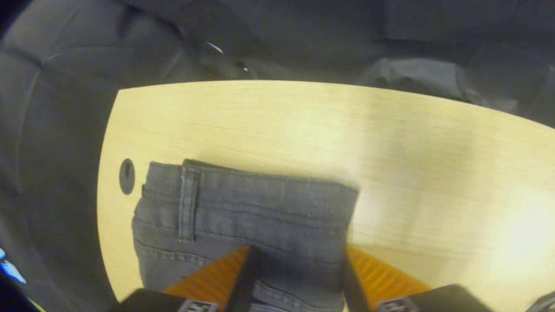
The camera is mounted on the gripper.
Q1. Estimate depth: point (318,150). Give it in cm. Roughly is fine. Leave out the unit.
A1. 17

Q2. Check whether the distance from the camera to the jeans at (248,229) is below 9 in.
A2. yes

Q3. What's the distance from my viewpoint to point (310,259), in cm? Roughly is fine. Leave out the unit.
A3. 13

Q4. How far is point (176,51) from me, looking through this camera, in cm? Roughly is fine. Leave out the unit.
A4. 53

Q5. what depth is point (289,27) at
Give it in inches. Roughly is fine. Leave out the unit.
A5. 19

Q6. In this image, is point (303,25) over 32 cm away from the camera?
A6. yes

